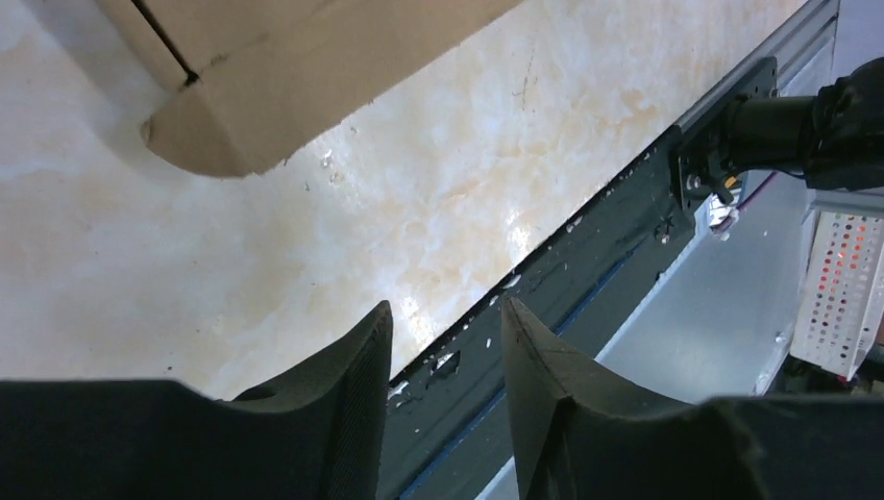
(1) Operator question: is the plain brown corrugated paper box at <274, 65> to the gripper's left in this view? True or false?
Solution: true
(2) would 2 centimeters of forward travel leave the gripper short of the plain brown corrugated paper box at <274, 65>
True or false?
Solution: true
